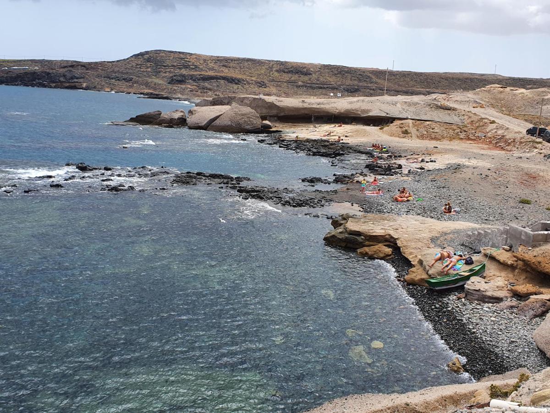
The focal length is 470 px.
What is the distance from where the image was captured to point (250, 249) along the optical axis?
24141 mm

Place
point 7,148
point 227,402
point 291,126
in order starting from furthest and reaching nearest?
point 291,126 > point 7,148 > point 227,402

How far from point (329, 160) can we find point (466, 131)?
2427 centimetres

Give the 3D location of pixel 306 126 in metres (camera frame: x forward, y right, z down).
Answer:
(77.00, 5.16, -12.89)

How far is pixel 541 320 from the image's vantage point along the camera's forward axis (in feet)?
56.1

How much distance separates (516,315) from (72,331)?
52.2 feet

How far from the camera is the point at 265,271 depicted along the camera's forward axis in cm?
2162

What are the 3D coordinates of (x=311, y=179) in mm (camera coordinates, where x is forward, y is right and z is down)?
(40688, 3122, -2297)

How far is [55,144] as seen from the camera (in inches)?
2092

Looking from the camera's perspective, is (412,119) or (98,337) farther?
(412,119)

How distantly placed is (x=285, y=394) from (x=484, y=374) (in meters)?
6.30

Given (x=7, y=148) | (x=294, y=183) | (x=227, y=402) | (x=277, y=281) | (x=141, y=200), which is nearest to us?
(x=227, y=402)

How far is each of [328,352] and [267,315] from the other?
9.86 feet

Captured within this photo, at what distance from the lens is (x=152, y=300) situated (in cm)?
1836

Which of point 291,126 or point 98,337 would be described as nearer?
point 98,337

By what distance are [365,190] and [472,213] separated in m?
9.51

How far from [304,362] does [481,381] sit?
5.33 meters

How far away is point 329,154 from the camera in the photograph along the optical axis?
54.2 m

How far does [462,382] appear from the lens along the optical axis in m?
14.4

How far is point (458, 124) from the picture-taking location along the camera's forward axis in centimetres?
6700

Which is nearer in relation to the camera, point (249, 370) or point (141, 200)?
point (249, 370)

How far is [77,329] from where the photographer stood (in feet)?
52.8

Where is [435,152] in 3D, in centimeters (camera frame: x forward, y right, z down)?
(5341, 1801, -606)
